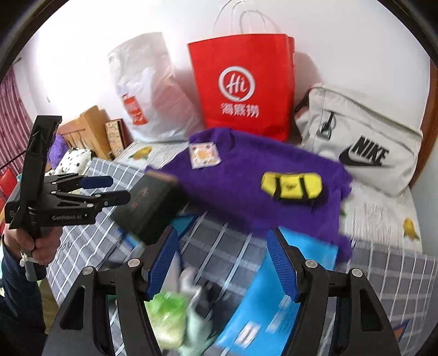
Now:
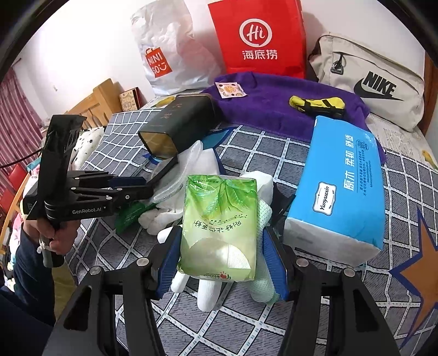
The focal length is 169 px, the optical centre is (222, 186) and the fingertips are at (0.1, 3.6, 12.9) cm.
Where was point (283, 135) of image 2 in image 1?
[245, 230]
